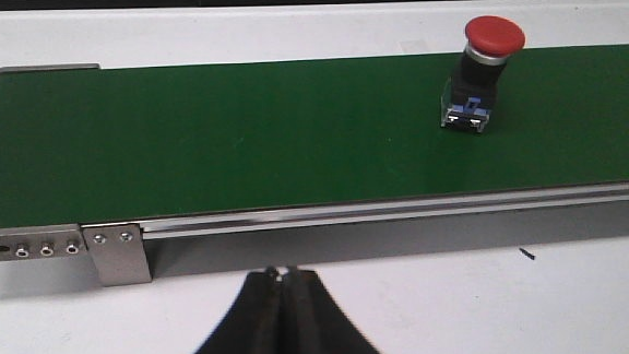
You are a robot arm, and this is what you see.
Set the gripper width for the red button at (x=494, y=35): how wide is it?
Around 1.4 inches, I'd say.

